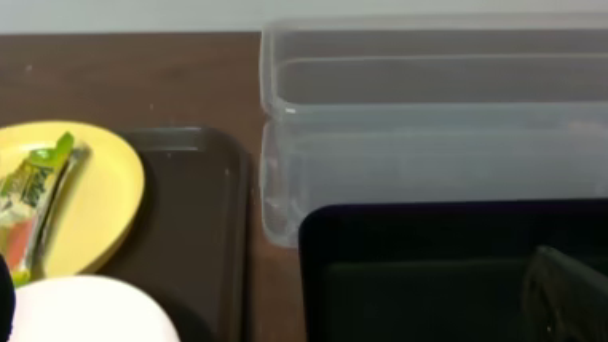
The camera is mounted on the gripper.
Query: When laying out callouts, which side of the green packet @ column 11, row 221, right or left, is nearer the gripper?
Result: right
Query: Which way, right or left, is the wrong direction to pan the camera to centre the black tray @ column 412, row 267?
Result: left
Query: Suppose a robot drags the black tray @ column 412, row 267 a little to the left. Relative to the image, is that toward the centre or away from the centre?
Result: toward the centre
